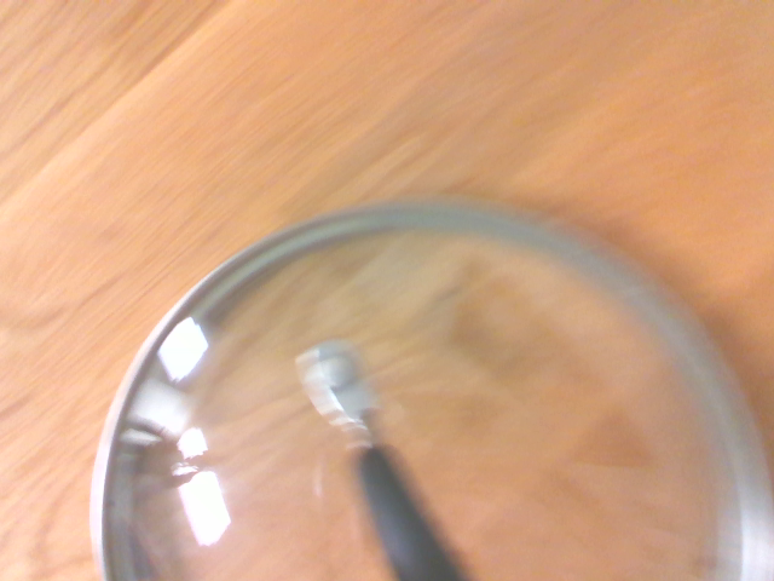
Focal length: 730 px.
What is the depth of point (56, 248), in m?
0.182
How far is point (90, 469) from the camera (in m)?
0.182
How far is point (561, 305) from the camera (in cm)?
18.1
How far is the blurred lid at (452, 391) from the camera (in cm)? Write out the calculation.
Real size ≈ 15.2 cm
Endpoints: (119, 391), (735, 391)
Size in the image = 735 − 119 = 616 px
Distance from the camera = focal length × real size ÷ size in the image = 730 × 15.2 ÷ 616 = 18.0 cm
